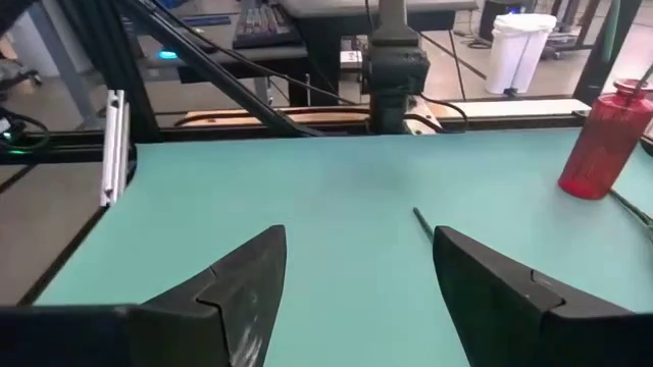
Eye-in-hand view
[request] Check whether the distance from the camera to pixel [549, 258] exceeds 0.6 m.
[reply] no
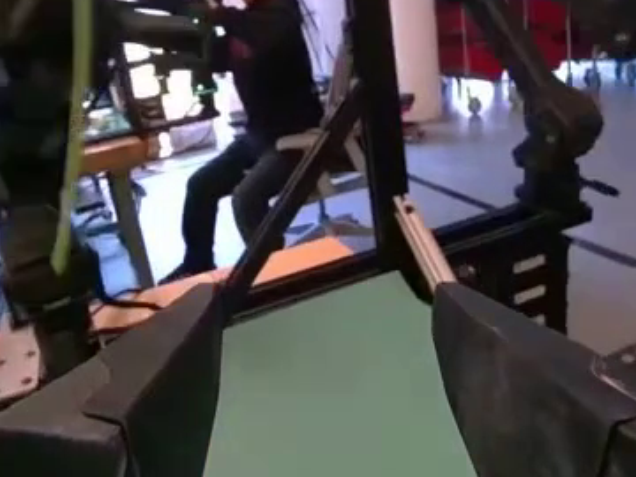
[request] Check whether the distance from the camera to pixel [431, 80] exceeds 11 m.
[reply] no
